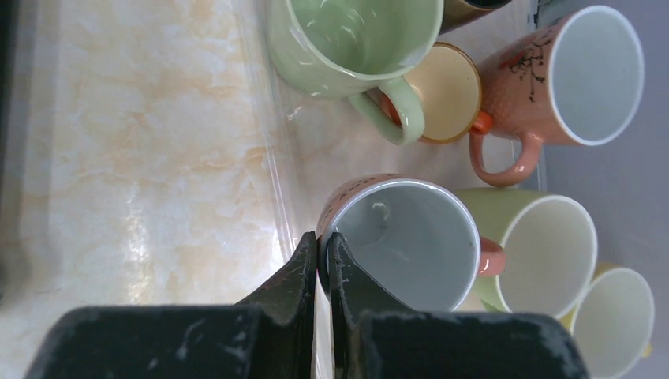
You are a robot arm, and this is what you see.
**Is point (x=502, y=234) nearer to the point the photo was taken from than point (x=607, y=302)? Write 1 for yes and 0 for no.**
1

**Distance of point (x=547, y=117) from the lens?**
203 mm

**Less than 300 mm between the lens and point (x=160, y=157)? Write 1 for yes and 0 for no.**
1

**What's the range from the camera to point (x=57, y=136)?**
210 mm

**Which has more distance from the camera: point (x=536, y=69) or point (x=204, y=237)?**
Point (x=204, y=237)

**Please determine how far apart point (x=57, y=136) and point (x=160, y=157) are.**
59 mm

